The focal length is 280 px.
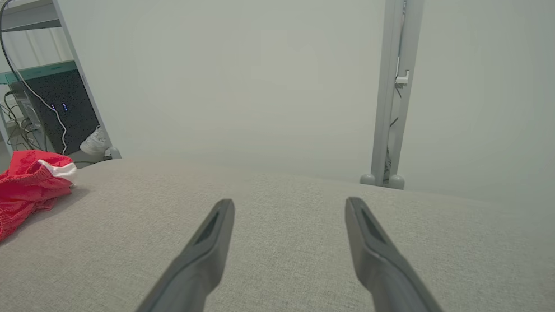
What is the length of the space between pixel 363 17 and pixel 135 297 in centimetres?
62.6

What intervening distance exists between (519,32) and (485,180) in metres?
0.313

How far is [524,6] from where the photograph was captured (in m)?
0.483

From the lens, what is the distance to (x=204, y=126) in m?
0.874

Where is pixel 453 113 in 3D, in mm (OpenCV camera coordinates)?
(384, -93, 598)

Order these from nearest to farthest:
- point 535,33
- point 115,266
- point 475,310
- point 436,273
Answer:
point 475,310 → point 436,273 → point 115,266 → point 535,33

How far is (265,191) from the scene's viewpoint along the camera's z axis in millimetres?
439

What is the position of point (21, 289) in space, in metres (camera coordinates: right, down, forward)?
(-0.287, 0.148, 0.294)

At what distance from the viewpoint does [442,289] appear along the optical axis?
244 millimetres

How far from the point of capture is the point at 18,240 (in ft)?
1.231

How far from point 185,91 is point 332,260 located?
716 mm

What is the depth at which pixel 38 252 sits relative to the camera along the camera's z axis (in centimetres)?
34.6

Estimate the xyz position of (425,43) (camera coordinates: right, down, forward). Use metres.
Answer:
(0.302, -0.229, 0.571)

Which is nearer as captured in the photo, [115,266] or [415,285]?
[415,285]

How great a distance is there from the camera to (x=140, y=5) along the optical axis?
0.783 m

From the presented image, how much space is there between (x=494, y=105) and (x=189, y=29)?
2.429 feet

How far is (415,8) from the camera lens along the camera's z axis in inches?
21.88

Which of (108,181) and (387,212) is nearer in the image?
(387,212)

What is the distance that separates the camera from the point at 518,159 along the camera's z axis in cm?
57.7

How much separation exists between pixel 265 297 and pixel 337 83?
53.5 cm

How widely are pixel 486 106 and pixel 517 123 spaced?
70mm

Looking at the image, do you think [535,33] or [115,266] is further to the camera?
[535,33]

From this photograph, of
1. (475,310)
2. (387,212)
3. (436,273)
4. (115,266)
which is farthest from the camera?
(387,212)
